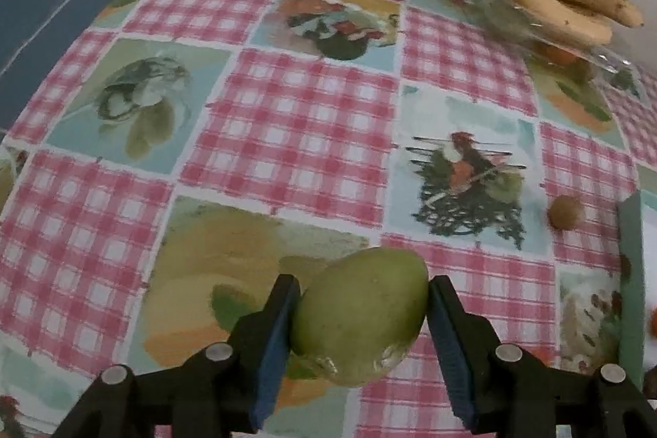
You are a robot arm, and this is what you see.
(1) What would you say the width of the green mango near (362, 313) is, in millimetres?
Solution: about 35 millimetres
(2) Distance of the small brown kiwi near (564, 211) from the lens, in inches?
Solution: about 9.0 inches
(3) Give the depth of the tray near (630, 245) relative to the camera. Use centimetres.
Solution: about 22.5 centimetres
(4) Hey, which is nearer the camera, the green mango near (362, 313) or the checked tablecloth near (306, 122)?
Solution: the green mango
